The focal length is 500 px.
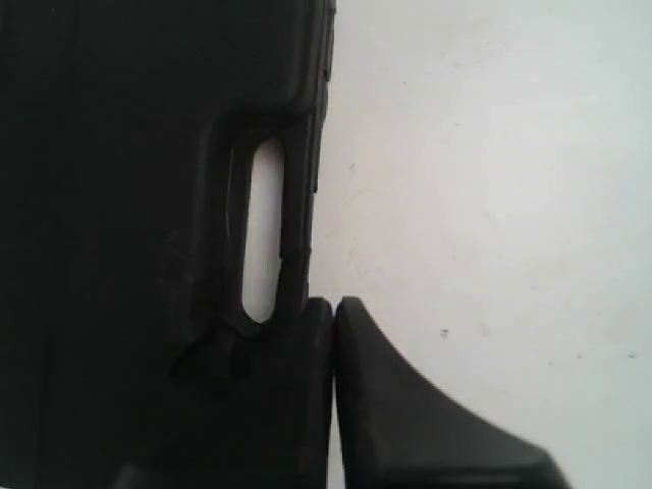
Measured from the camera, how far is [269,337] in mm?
229

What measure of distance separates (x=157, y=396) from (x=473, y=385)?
0.15 metres

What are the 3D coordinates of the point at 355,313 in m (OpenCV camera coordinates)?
(0.006, 0.019, 0.107)

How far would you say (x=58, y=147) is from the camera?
0.22 m

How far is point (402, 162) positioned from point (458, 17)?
7.7 centimetres

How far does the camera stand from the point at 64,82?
0.22 meters

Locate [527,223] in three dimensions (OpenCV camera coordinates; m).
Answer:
(0.100, 0.000, 0.249)

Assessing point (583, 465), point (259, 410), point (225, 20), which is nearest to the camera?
point (259, 410)

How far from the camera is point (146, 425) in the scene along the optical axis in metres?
0.22

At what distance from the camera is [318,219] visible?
264 mm

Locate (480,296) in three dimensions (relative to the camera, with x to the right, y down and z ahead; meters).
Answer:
(0.078, 0.037, 0.253)

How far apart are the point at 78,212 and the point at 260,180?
0.290 feet

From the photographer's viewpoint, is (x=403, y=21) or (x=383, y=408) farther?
(x=403, y=21)

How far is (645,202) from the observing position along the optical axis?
24.2 cm

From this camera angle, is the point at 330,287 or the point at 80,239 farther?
the point at 330,287

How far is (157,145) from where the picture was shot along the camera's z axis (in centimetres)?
21.6

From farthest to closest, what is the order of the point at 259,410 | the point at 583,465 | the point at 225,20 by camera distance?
the point at 583,465 → the point at 225,20 → the point at 259,410

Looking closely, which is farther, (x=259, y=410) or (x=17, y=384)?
(x=17, y=384)

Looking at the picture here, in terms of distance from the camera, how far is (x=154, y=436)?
8.60 inches

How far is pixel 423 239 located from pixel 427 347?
55 millimetres

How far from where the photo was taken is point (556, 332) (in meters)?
0.25

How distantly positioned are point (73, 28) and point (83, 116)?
39 mm

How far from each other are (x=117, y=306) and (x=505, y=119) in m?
0.20
